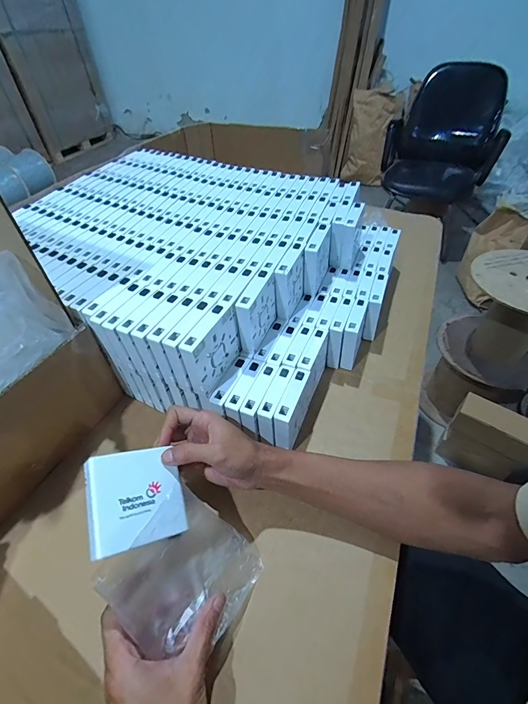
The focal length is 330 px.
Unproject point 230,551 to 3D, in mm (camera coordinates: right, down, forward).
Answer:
(-36, 215, 359)

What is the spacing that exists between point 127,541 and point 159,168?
2.415 ft

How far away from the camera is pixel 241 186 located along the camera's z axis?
2.185 ft

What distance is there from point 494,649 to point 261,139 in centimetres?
122.3

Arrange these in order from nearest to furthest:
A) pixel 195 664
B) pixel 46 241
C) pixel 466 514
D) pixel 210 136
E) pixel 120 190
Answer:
pixel 195 664, pixel 466 514, pixel 46 241, pixel 120 190, pixel 210 136

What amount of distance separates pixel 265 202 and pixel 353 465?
47.7cm

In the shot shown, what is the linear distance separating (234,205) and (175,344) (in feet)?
1.17

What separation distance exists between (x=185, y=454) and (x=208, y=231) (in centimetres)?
36.9

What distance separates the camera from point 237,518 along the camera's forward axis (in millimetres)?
405

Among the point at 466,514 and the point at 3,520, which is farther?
the point at 3,520

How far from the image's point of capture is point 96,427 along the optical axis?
0.50 metres

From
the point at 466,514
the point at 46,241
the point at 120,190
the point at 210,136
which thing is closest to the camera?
the point at 466,514

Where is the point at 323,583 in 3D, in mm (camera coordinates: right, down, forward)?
(63, 245, 352)

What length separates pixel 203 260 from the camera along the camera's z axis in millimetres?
490

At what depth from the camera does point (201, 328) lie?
1.268 feet

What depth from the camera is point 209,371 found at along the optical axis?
409mm

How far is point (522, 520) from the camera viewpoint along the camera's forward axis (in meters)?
0.30

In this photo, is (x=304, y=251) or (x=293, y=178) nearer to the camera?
(x=304, y=251)

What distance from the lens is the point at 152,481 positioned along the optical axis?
33.4cm

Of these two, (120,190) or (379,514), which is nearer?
(379,514)

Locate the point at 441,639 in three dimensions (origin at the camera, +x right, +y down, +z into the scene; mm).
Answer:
(228, 369, 427)

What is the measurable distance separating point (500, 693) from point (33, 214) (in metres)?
0.96

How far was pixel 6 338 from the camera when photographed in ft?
1.28
